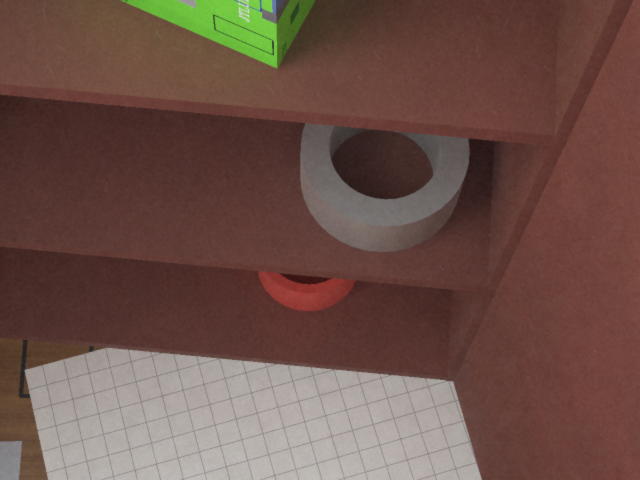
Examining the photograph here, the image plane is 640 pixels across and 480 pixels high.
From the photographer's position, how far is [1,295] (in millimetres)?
1093

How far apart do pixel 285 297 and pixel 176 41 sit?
0.451 meters

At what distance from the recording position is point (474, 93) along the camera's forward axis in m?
0.645

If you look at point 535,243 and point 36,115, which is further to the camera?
point 36,115

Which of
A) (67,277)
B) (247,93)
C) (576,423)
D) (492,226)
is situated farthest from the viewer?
(67,277)

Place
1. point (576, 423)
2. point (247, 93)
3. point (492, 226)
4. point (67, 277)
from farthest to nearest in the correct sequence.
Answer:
point (67, 277) → point (492, 226) → point (576, 423) → point (247, 93)

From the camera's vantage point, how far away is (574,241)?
26.05 inches

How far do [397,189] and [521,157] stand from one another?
0.148 m

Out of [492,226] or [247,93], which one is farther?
[492,226]

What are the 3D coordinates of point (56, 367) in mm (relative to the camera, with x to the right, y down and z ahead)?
(-230, 111, 1083)

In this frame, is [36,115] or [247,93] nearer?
[247,93]

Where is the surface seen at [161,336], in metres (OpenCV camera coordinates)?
(-0.138, 0.084, 1.083)

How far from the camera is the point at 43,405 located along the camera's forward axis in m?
1.070

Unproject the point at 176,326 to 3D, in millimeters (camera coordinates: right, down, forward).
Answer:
(-126, 76, 1086)

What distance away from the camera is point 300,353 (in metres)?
1.080

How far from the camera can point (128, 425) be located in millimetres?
1065

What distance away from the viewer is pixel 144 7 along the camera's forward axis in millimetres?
655

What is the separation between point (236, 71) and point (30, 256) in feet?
1.701

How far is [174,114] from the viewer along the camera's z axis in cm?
89.9

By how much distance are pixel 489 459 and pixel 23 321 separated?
41.9 centimetres

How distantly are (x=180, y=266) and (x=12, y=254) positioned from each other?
0.494ft

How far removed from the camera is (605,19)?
0.536 meters

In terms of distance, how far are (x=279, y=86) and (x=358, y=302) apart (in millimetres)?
477
